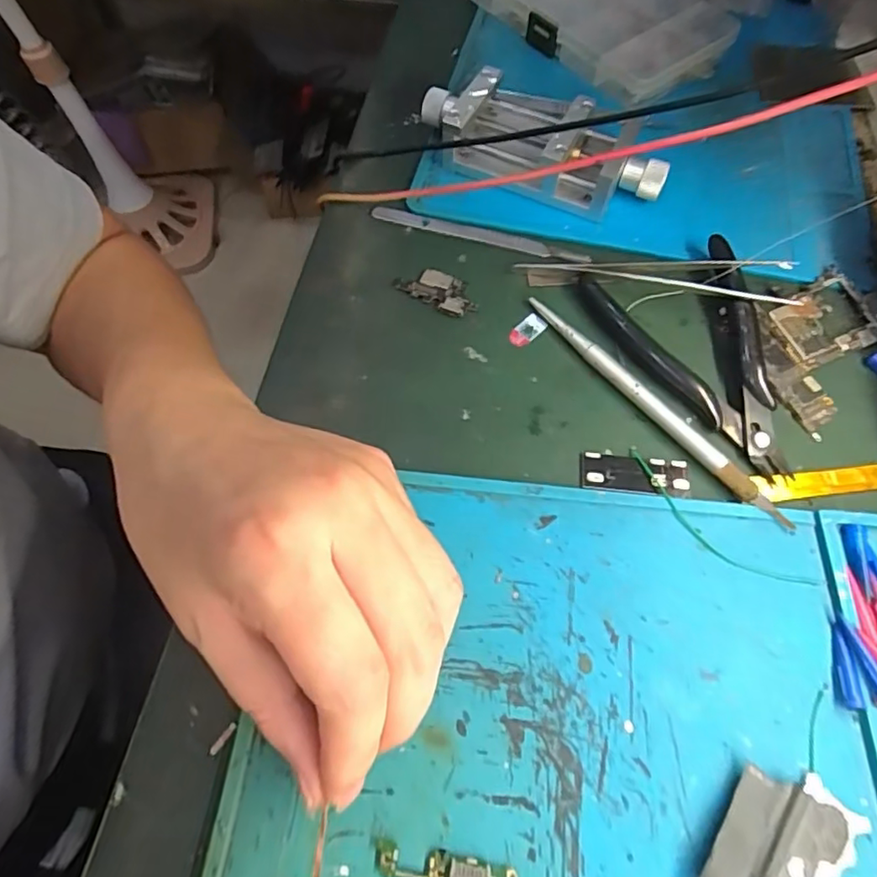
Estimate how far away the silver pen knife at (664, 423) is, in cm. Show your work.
Opposite edges: (530, 297), (791, 530)
Actual size parallel to the image plane ~ 15.3 cm
Size in pixels = sqrt((791 - 530)**2 + (530 - 297)**2) = 350 px
Focal length ~ 580 px
Distance from the camera = focal length * actual size / size in pixels = 580 * 15.3 / 350 = 25.4 cm
